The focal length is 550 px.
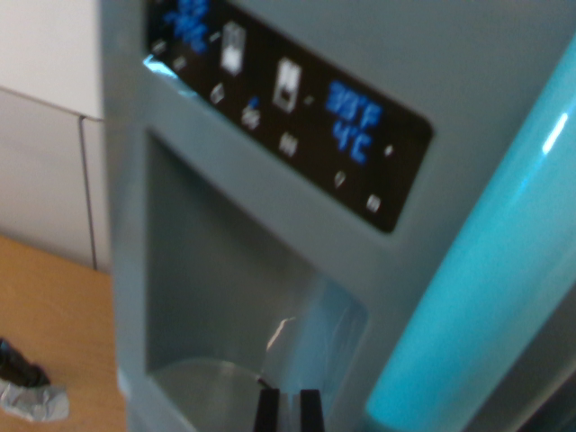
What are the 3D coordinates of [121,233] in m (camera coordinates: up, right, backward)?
(-0.005, -0.073, -0.239)

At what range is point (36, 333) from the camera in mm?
565

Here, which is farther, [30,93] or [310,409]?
[30,93]

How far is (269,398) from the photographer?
14.1 cm

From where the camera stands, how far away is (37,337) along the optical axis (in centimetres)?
56.3

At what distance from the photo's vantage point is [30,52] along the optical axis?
0.485 m

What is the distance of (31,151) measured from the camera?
561 millimetres

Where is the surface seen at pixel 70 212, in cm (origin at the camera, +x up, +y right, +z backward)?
(1.0, -24.1, -60.4)

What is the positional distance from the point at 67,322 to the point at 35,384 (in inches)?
3.42

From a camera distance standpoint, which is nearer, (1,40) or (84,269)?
(1,40)

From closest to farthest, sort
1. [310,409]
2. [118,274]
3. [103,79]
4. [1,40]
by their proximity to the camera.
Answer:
[310,409] < [103,79] < [118,274] < [1,40]

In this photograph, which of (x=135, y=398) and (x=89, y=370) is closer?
(x=135, y=398)

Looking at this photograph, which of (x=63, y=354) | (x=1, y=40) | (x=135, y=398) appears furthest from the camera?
(x=63, y=354)

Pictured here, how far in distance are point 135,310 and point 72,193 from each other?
0.359 meters

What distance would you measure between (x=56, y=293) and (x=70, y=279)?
0.076 feet

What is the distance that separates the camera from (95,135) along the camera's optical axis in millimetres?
526

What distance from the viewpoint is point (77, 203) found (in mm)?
592

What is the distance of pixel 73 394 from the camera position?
1.737ft

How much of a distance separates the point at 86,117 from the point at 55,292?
206mm

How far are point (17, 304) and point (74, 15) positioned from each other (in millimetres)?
308

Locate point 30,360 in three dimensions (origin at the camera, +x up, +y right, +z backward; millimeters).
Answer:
(-136, -256, -544)

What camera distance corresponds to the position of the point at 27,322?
57.2 cm

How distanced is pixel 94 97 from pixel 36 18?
0.252 feet
